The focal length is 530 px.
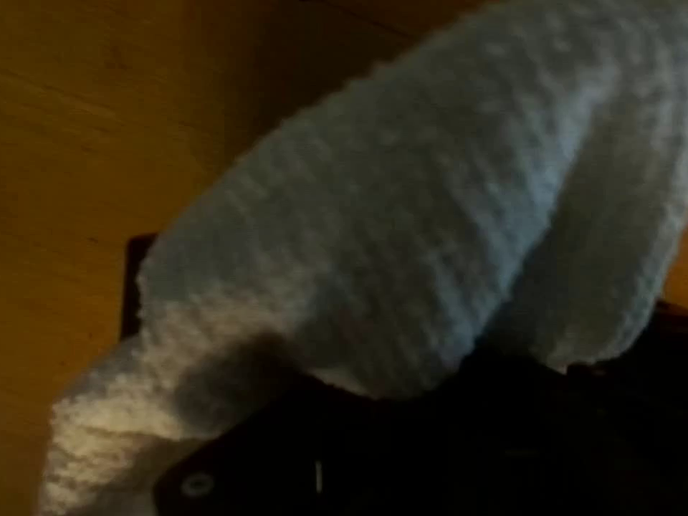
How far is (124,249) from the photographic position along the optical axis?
0.252 meters

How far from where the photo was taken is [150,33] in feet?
0.783

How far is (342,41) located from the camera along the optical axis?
0.238m

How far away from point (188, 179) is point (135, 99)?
0.140ft

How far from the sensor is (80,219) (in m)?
0.250

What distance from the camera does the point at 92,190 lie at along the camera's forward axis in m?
0.249

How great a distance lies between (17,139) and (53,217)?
3.9cm

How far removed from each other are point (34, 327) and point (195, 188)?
4.12 inches

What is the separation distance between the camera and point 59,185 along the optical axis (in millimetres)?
249

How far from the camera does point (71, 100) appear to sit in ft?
0.798

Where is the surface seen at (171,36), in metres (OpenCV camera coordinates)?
(-0.078, -0.100, 0.239)

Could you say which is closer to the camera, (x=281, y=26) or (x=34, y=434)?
(x=281, y=26)

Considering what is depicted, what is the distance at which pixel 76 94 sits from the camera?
0.243 m

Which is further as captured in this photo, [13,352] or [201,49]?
[13,352]

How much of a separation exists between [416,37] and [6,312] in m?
0.234

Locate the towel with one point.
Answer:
(394, 216)

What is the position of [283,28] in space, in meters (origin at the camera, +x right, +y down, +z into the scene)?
(-0.027, -0.103, 0.237)
